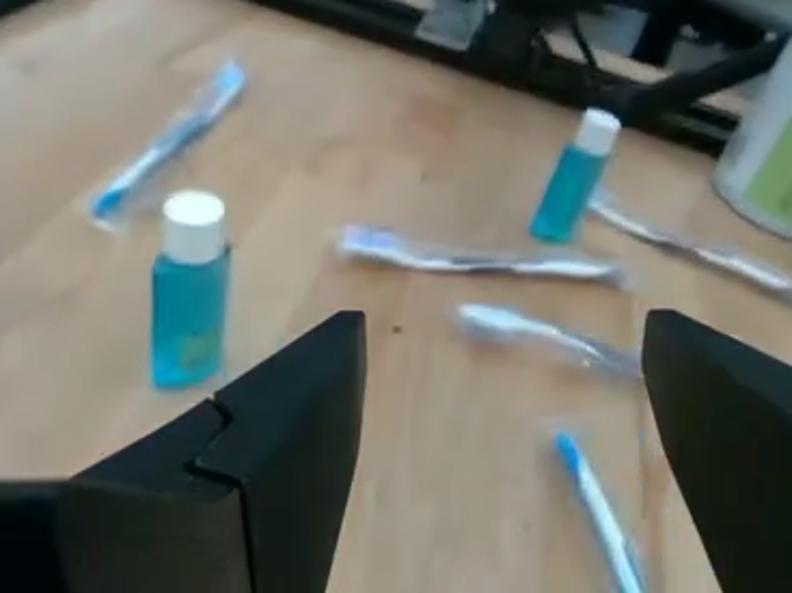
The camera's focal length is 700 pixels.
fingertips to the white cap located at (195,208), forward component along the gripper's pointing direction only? 15.2 cm
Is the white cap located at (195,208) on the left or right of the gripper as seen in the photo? Left
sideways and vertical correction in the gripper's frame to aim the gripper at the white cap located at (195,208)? 10.2 cm to the left, 3.4 cm down
